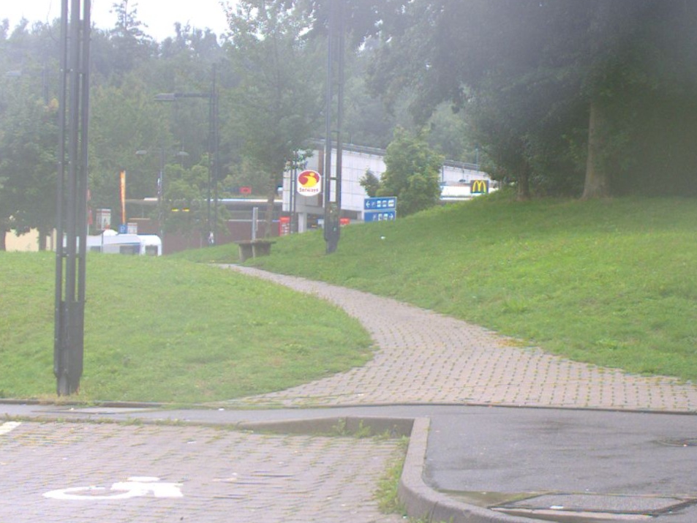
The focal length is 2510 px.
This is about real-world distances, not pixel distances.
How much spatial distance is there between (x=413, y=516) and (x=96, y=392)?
30.9 ft

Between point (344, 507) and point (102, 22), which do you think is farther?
point (102, 22)

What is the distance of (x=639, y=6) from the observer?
152 ft

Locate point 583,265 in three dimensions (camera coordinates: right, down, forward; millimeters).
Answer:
(3173, 53, 33972)

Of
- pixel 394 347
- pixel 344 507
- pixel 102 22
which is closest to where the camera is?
pixel 344 507

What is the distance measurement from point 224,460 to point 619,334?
9.92m

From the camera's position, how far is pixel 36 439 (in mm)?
19557

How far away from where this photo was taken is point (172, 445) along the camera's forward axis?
61.7ft

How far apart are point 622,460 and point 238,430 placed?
4.52m

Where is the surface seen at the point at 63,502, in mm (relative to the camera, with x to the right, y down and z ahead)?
(-1731, 1453, 15194)

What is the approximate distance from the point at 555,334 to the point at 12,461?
10.7 metres

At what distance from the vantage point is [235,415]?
2032cm

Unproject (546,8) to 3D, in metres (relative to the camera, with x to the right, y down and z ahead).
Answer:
(4.28, -5.43, 54.28)

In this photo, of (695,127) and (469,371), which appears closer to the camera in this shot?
(469,371)

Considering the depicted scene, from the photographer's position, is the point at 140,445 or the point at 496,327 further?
the point at 496,327

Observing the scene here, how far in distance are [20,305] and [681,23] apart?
20.7m

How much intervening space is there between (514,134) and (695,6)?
5.88 meters

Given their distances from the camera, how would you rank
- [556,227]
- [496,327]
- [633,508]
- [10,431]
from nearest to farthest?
[633,508] < [10,431] < [496,327] < [556,227]

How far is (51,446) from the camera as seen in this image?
18.8 m

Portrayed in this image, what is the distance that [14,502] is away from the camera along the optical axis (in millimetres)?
15355

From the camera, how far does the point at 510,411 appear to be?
19927 millimetres

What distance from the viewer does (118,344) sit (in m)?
25.9

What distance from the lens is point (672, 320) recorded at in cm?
2764
